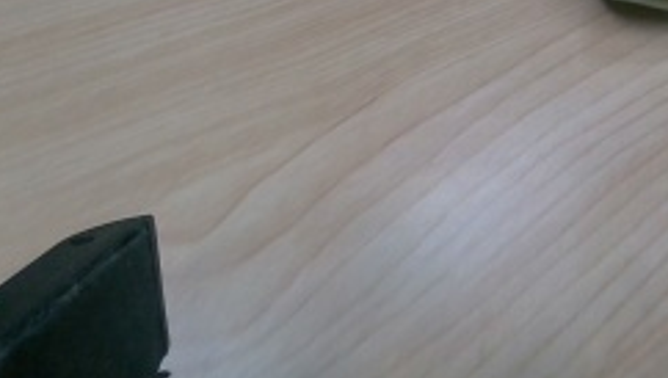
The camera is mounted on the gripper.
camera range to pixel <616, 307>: 12 centimeters
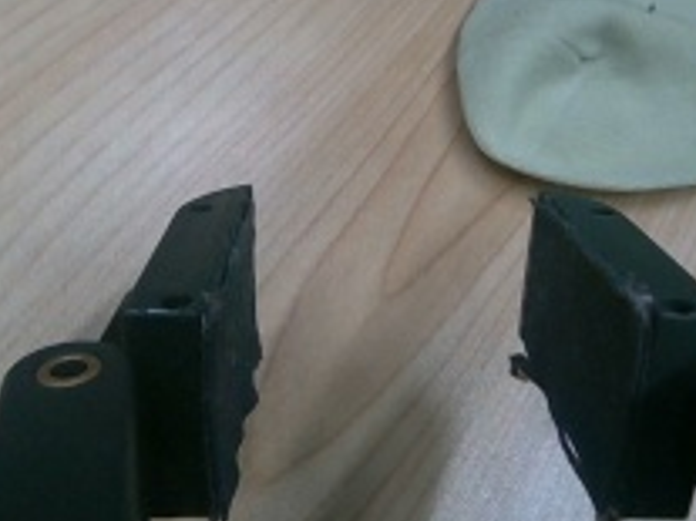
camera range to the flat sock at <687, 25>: 16 centimeters
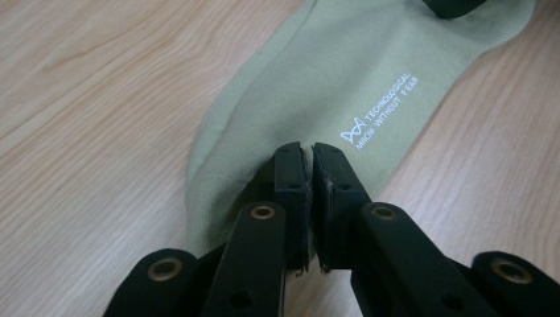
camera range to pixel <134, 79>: 13 centimeters
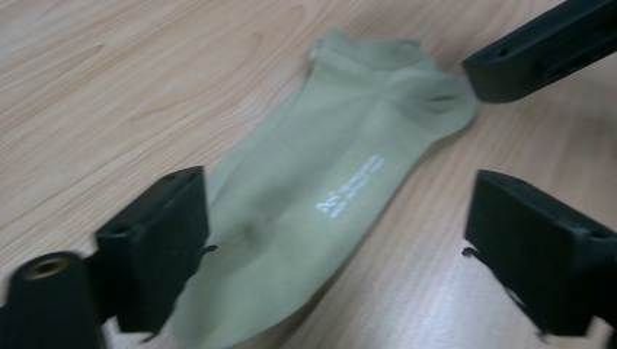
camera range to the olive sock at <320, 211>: 15 centimeters
